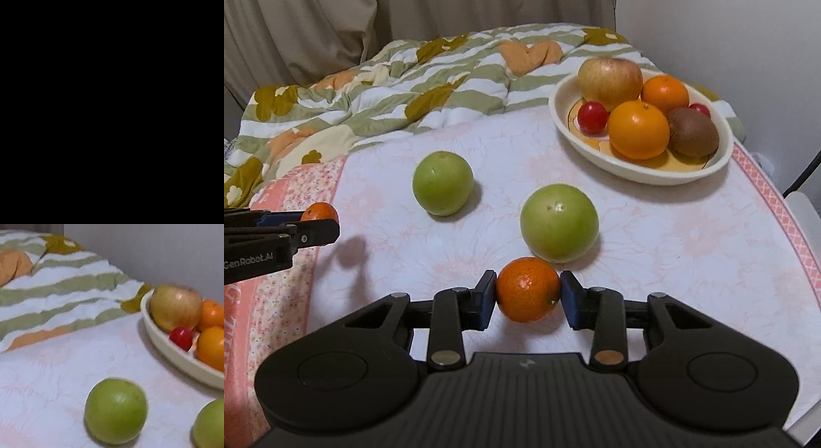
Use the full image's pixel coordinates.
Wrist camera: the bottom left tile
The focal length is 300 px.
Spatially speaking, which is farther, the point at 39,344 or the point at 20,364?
the point at 39,344

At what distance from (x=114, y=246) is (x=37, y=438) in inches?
43.98

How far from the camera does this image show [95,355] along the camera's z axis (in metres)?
0.33

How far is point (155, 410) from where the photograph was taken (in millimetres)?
289

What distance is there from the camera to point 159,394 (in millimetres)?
311

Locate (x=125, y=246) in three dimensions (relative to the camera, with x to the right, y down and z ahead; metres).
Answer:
(0.068, -0.364, 1.202)

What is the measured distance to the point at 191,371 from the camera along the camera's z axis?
1.085 feet

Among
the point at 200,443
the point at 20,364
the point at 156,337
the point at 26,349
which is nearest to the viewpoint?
the point at 200,443

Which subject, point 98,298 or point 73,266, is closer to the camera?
point 98,298

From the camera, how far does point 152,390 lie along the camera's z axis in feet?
1.03

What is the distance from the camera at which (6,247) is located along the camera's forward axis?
100.1 centimetres

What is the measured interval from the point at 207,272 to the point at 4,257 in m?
0.65

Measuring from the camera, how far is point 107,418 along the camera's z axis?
0.22 meters

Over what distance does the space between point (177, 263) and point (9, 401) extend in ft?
3.04

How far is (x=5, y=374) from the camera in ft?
0.90

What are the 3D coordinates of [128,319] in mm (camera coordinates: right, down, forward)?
(23, -23, 424)

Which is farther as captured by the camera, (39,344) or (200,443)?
(39,344)

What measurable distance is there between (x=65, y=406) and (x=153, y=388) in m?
0.10

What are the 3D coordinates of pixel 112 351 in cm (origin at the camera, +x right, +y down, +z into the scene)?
(0.1, 1.8, 34.7)

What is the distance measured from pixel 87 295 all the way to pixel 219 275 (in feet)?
1.47

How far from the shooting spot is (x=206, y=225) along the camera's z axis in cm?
92.3

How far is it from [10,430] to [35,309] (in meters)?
0.56

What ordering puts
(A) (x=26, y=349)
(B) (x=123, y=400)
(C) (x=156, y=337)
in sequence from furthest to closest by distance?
(C) (x=156, y=337)
(A) (x=26, y=349)
(B) (x=123, y=400)
